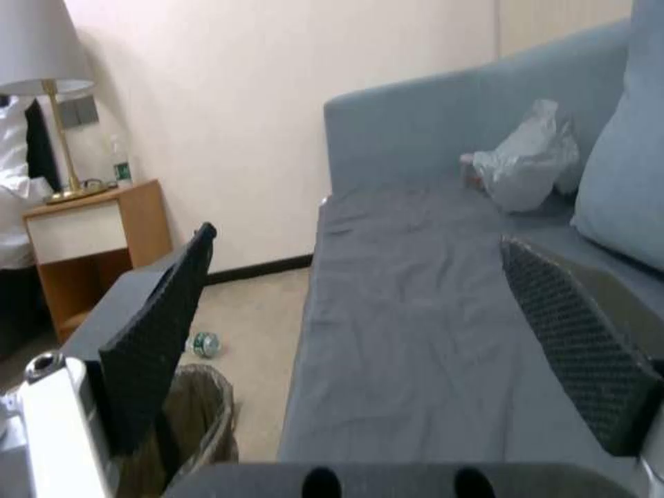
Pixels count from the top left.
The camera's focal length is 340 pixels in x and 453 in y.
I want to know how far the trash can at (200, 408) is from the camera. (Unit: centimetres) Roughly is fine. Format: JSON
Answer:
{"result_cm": 53}
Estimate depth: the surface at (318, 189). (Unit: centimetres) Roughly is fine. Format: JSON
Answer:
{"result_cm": 154}
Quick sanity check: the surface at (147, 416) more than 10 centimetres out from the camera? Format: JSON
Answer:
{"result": false}
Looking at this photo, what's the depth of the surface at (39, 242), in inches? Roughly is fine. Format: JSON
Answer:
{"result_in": 49}
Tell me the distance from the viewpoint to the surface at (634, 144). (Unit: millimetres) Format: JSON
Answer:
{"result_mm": 509}
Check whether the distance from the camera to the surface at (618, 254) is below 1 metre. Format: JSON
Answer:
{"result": true}
